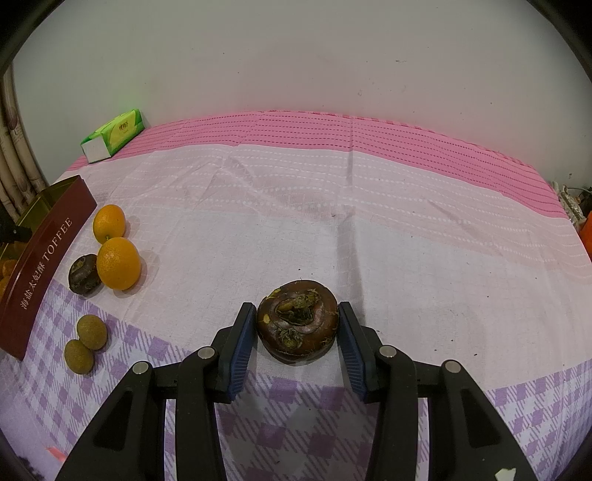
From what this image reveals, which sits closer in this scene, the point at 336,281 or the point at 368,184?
the point at 336,281

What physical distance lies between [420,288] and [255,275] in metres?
0.110

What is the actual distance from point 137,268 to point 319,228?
0.138m

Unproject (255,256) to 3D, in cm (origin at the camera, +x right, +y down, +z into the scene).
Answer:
(-2.7, 0.4, 15.4)

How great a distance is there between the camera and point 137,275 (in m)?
0.136

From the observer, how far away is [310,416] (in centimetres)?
9.0

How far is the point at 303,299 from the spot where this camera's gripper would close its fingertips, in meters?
0.028

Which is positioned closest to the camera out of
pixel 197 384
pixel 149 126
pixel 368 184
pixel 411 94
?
pixel 197 384

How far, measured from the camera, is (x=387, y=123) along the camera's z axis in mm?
317

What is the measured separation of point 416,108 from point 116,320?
1.575 ft

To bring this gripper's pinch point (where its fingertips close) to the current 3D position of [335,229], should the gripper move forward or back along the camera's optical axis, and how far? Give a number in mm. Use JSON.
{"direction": "forward", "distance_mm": 37}

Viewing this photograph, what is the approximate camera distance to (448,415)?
0.140ft

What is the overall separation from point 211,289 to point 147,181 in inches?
7.75

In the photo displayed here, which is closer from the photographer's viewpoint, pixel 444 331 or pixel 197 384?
pixel 197 384

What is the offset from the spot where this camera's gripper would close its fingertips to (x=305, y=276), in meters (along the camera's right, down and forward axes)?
(0.006, -0.021, 0.014)

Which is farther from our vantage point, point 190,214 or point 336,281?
point 190,214

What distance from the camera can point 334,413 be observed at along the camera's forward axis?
0.090 m

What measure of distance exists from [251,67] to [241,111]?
0.296ft

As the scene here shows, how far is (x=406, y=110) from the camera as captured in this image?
0.303 m

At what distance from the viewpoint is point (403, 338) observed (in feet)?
0.372

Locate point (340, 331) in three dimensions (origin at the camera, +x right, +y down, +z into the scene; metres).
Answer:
(0.023, 0.039, 0.106)

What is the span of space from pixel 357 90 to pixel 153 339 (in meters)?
0.419

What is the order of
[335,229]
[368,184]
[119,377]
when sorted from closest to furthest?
1. [119,377]
2. [335,229]
3. [368,184]

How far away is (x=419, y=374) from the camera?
0.066 metres

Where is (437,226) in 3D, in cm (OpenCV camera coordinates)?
(12.4, -2.2, 17.0)

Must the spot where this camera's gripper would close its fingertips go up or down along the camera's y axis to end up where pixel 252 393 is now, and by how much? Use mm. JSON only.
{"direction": "down", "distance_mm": 36}

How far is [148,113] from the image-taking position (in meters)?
0.369
